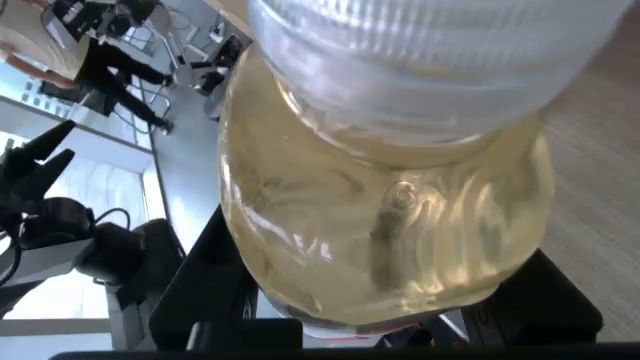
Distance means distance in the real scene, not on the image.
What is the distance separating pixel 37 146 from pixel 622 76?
74.4 cm

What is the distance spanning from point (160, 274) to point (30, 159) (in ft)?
0.83

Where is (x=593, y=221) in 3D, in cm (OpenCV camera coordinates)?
(26.3, 4.1, 31.1)

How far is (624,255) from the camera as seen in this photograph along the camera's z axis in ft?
0.95

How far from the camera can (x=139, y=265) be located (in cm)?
56.7

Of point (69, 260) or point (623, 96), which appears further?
point (69, 260)

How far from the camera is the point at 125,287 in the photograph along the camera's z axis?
0.56 meters

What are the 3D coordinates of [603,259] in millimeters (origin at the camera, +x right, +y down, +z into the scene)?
(260, 74, 297)

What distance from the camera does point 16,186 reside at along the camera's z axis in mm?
424

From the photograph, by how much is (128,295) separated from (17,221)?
19.8cm

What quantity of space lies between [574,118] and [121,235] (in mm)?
667

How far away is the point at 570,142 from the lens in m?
0.35

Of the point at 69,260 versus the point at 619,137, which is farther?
the point at 69,260

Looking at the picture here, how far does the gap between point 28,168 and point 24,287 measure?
0.17 metres

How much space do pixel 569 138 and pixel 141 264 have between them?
650 mm

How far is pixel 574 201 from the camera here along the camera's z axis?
326 mm

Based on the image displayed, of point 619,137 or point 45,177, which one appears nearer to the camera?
point 619,137

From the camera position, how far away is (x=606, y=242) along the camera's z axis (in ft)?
0.98

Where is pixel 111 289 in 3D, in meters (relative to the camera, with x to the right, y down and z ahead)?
(-0.358, 0.190, 0.558)

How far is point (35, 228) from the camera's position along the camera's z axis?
0.46m

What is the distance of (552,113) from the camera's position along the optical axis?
370 millimetres
